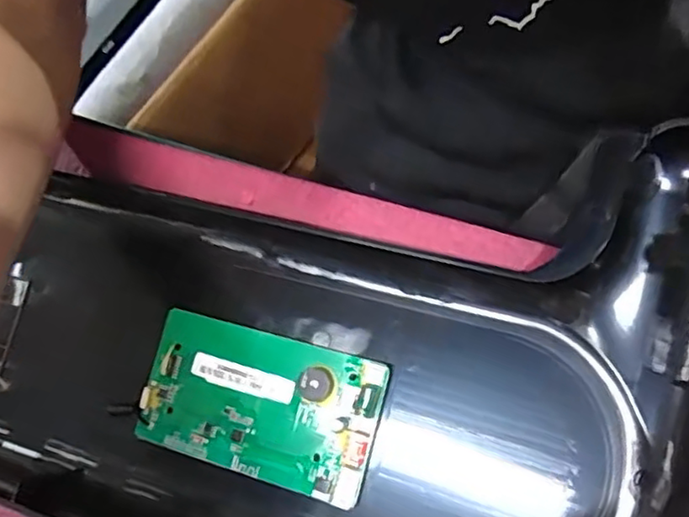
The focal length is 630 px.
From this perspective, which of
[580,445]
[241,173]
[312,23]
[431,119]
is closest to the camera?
[580,445]

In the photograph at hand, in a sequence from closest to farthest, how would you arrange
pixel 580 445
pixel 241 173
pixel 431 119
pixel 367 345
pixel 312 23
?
pixel 580 445
pixel 367 345
pixel 241 173
pixel 431 119
pixel 312 23

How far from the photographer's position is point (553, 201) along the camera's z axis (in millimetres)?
404

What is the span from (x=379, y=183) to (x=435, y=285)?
0.797 feet

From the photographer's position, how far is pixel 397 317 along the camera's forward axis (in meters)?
0.267

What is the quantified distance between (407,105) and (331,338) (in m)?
0.245

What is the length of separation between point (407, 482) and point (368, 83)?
1.030 feet

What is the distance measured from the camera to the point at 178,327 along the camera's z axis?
0.947 feet

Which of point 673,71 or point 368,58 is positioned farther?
point 368,58

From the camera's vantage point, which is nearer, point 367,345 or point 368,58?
point 367,345

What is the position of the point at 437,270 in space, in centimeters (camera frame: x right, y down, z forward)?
(4.0, 0.5, 26.3)

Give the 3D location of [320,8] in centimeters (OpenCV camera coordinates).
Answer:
(-2.5, -27.2, 69.6)

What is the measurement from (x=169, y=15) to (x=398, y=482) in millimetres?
633

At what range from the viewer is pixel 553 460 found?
236mm

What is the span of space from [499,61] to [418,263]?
0.202 metres

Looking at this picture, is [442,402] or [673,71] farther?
[673,71]

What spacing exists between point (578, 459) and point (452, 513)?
0.054 m

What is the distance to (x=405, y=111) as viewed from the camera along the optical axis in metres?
0.464

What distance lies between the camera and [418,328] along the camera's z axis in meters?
0.265

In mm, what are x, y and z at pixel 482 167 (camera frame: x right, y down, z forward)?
(98, -64, 443)

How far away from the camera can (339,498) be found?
0.247 metres

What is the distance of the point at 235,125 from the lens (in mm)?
760

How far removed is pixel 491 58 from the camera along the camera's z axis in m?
0.407
